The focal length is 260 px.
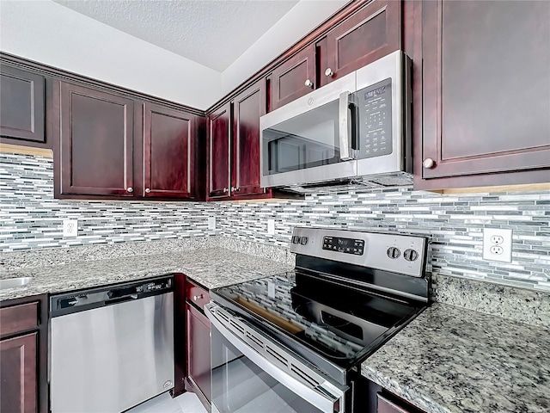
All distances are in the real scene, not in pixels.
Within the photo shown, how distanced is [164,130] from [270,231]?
1105mm

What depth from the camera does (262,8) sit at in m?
1.79

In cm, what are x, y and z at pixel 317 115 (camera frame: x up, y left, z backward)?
(39, -19, -113)

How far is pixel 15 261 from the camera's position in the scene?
5.25 ft

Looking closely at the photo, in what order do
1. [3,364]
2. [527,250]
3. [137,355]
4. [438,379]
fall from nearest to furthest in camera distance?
[438,379] → [527,250] → [3,364] → [137,355]

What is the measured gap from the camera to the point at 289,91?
4.36ft

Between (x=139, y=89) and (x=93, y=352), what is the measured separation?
6.27ft

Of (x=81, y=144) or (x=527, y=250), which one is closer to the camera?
(x=527, y=250)

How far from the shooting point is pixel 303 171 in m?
1.19

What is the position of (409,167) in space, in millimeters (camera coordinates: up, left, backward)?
(134, -462, -893)

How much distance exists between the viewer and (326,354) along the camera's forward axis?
70 centimetres

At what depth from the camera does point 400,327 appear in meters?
0.84

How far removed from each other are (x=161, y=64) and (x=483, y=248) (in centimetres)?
258

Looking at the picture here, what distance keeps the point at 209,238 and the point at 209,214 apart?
0.23m

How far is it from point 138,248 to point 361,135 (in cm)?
189

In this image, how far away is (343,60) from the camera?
1080 millimetres

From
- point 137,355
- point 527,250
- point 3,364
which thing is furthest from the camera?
point 137,355

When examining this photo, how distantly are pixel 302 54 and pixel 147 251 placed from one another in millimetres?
1831

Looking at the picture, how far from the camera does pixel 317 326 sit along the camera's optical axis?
0.89 metres

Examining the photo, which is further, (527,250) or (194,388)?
(194,388)

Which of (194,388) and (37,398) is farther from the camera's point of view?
(194,388)

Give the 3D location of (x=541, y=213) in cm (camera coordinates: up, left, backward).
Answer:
(-2, -88, -85)

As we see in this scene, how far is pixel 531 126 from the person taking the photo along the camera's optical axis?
2.18 feet
